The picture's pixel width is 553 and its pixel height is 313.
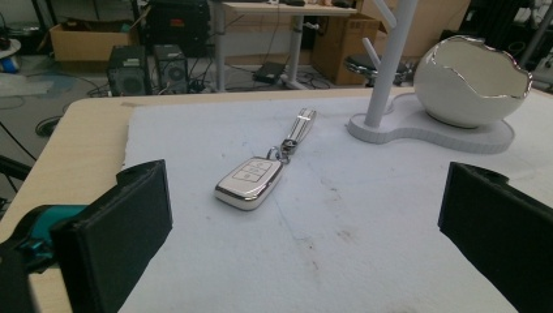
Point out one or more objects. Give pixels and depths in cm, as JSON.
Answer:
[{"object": "silver car key fob", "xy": [251, 183], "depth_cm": 25.4}]

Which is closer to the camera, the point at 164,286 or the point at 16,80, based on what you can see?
the point at 164,286

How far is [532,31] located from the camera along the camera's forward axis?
295.1 centimetres

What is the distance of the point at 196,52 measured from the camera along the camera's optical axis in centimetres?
269.3

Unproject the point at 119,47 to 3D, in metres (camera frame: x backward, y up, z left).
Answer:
(-1.569, 0.609, 0.879)

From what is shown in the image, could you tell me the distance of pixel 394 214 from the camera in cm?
25.5

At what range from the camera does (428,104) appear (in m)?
0.391

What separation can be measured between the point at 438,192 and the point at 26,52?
3.208 meters

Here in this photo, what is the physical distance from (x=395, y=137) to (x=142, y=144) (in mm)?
310

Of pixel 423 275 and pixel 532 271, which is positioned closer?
pixel 532 271

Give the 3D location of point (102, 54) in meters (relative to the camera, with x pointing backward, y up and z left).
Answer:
(-2.042, 0.745, 1.268)

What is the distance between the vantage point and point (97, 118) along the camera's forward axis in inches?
15.33

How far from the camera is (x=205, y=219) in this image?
0.231 m

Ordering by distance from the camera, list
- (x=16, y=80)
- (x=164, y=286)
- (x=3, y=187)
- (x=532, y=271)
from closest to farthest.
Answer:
(x=532, y=271)
(x=164, y=286)
(x=3, y=187)
(x=16, y=80)

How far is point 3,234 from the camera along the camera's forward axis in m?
0.222

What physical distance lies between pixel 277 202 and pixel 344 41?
2227mm

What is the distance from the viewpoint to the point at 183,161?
0.292 metres

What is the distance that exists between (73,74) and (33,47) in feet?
2.041
